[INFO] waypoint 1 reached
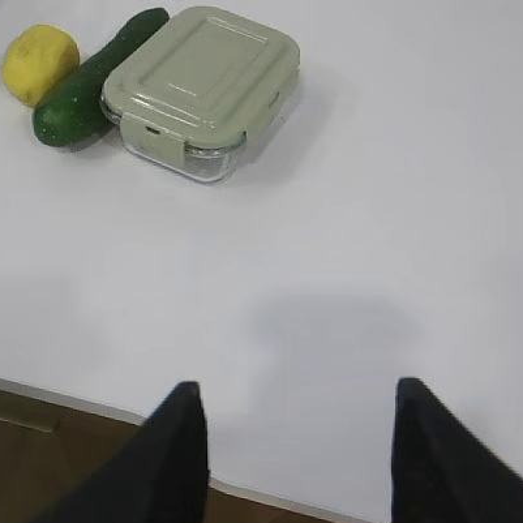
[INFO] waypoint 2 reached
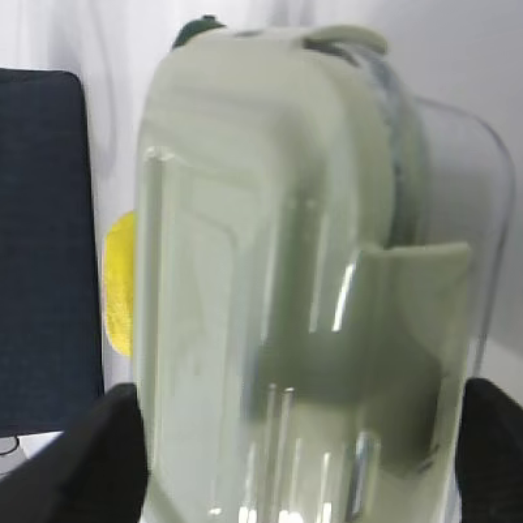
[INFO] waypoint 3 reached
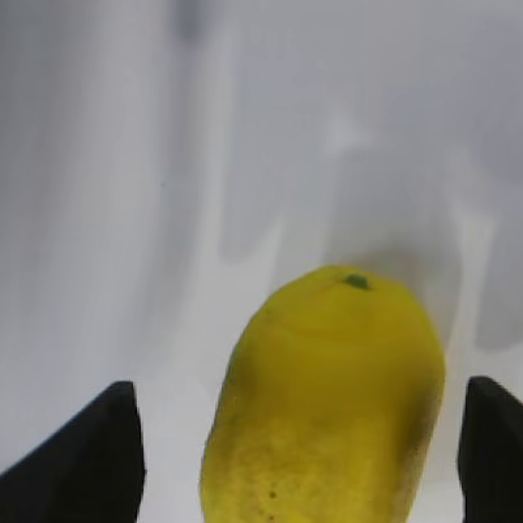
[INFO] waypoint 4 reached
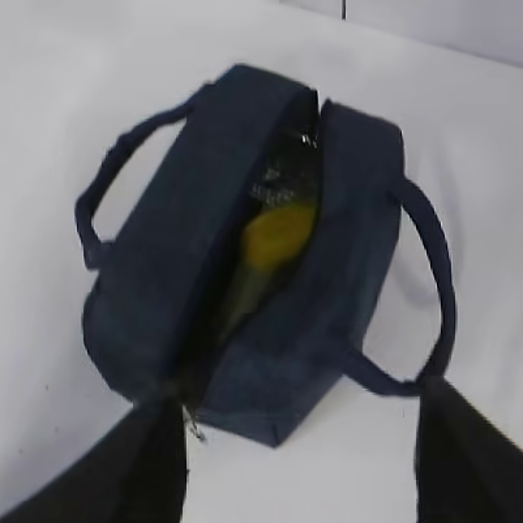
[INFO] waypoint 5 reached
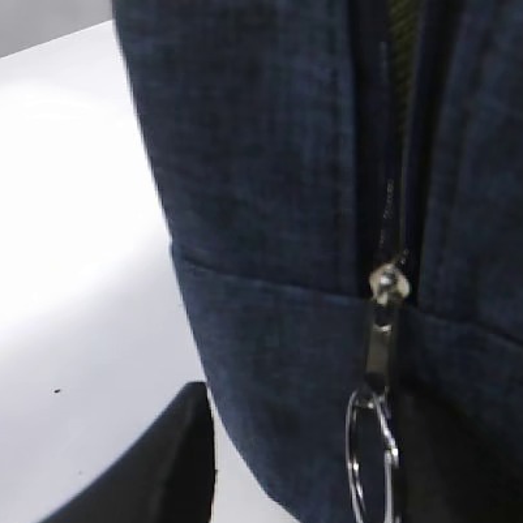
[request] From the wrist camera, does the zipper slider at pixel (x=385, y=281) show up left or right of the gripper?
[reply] Right.
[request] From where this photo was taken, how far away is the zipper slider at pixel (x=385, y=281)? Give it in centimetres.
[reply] 10.0 cm.
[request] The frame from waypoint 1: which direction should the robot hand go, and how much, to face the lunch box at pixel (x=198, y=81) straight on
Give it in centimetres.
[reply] 5.9 cm left, then 2.2 cm up.
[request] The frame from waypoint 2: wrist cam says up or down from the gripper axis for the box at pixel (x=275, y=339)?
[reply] Up.
